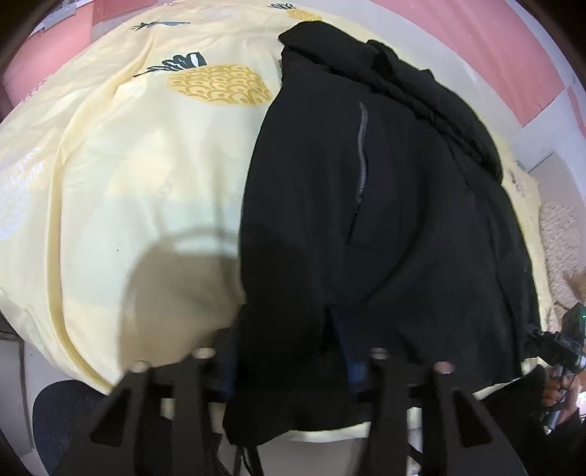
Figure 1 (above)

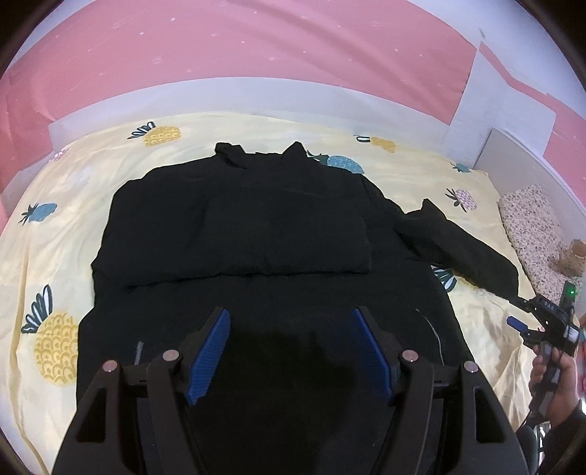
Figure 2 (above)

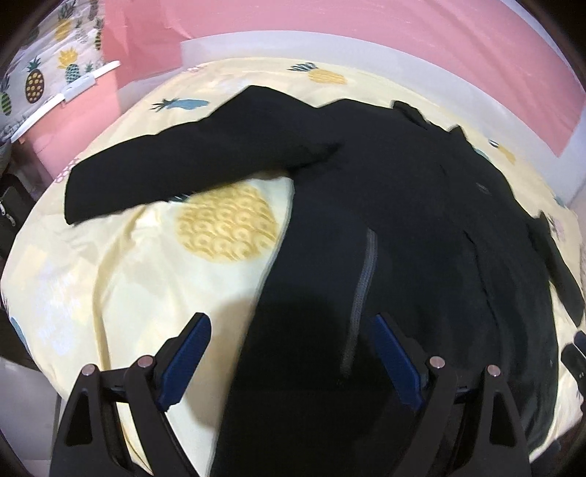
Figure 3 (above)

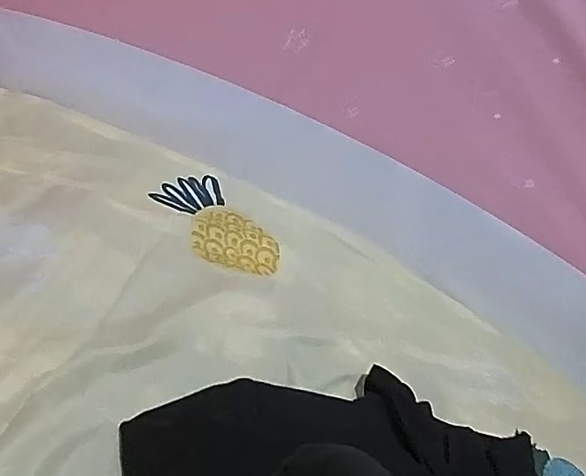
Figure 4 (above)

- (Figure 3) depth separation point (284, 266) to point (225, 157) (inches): 1.8
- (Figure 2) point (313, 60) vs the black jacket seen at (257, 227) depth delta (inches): 9.2
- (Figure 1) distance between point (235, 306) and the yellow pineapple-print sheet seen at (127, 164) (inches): 4.5
